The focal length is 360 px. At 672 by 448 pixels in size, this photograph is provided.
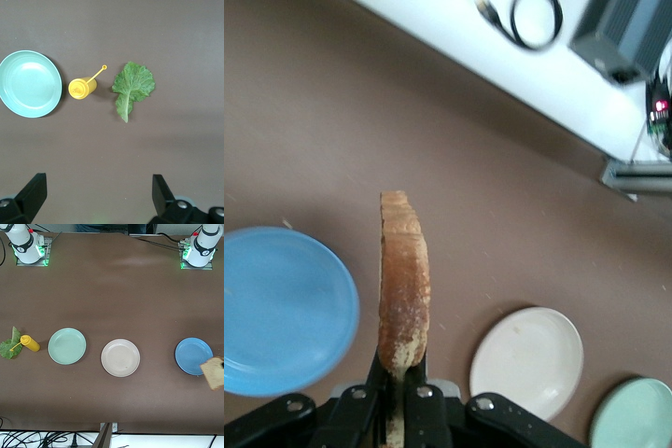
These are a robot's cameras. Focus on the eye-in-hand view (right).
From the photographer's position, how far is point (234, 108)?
1.250 feet

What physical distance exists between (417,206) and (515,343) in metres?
0.271

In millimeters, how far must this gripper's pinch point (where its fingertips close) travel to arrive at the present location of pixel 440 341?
374

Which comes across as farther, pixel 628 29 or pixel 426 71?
pixel 628 29

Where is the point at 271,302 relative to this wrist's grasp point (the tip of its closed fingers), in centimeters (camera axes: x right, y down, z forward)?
(-18.9, 3.0, 25.3)

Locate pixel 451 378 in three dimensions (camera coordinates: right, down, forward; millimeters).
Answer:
(4, 231, 537)

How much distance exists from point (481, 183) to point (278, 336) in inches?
13.01

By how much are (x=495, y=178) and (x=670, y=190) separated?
0.237m

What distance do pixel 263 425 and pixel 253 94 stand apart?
39.0 cm

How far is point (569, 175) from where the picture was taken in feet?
1.877

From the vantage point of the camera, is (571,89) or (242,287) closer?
(242,287)

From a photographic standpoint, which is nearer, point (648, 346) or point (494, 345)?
point (494, 345)

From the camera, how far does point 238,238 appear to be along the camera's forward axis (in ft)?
1.244

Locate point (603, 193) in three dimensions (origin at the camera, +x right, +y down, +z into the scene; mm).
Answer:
(251, -49, 604)

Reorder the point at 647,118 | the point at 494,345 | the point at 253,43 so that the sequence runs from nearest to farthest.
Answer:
the point at 253,43, the point at 494,345, the point at 647,118

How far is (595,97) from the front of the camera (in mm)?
572

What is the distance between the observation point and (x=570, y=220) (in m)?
0.586

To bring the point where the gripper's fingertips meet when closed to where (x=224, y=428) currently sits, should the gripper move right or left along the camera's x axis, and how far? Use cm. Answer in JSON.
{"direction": "left", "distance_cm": 4.0}

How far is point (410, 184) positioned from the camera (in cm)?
47.4

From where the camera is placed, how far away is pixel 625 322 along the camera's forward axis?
2.183 ft

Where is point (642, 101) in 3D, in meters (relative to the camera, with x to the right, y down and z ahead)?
(0.315, -0.198, 0.609)

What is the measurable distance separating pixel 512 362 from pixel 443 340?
0.419ft

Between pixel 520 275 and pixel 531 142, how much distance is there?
0.199 m

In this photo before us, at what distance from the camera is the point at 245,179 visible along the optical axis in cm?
39.4

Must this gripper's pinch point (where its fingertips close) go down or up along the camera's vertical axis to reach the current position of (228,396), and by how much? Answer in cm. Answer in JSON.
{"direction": "down", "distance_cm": 14.5}

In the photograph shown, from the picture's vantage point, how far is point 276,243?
40.2 cm

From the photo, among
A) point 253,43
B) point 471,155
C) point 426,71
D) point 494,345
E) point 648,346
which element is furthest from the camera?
point 648,346
